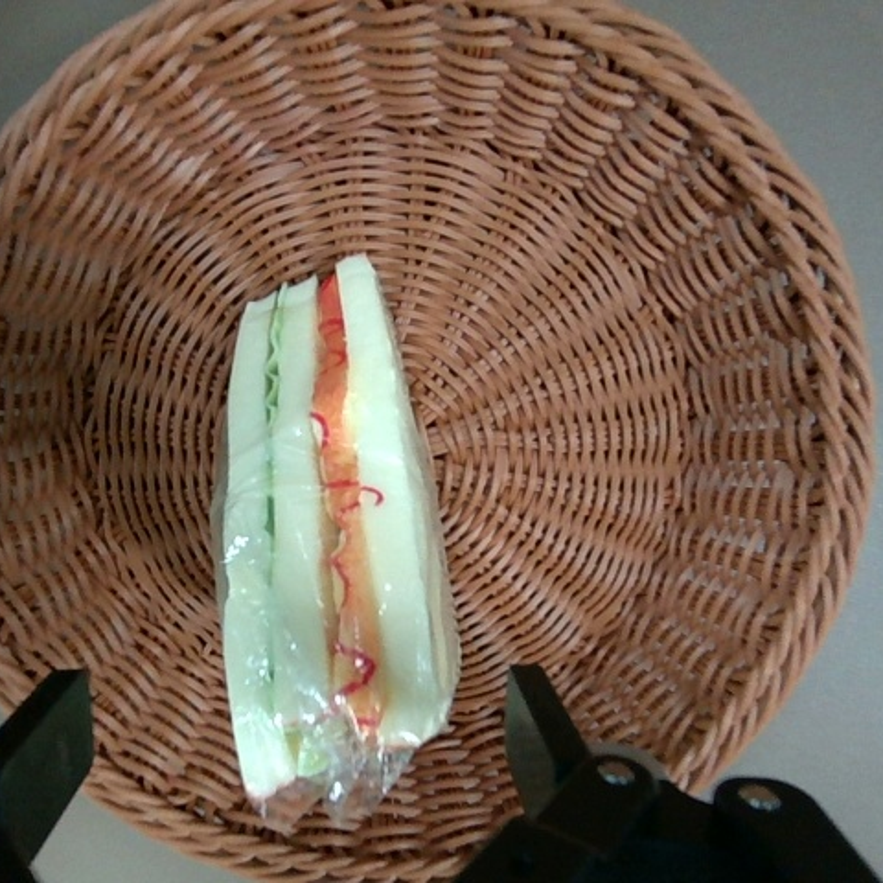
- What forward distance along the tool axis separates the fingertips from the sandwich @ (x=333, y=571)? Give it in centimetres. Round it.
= 1
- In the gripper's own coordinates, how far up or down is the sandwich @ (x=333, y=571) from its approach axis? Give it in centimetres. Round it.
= up: 2
